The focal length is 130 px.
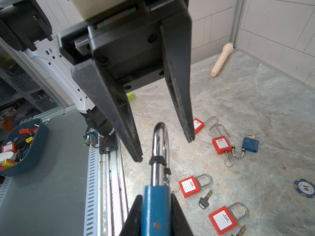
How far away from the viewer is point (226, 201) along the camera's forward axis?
1.091 feet

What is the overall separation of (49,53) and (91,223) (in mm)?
440

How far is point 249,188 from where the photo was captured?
340 millimetres

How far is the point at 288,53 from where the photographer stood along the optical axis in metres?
0.570

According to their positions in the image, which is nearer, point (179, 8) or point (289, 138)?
point (179, 8)

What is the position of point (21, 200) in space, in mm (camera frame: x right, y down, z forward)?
(-490, 276, 437)

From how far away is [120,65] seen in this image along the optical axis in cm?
11.6

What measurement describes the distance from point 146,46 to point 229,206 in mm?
377

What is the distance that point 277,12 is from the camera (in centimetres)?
57.2

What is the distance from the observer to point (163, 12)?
0.090 meters

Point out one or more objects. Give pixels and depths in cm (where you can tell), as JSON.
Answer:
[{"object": "blue padlock", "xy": [155, 212], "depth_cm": 6.3}, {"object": "shackle", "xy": [160, 139]}]

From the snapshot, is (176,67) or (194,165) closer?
(176,67)

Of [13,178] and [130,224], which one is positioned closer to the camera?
[130,224]

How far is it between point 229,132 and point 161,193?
456 mm

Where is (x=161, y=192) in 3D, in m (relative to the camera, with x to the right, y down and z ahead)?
(0.002, 0.038, 0.069)

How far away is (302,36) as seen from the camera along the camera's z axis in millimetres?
519

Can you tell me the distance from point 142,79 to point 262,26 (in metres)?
0.767

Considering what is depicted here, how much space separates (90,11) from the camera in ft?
0.305
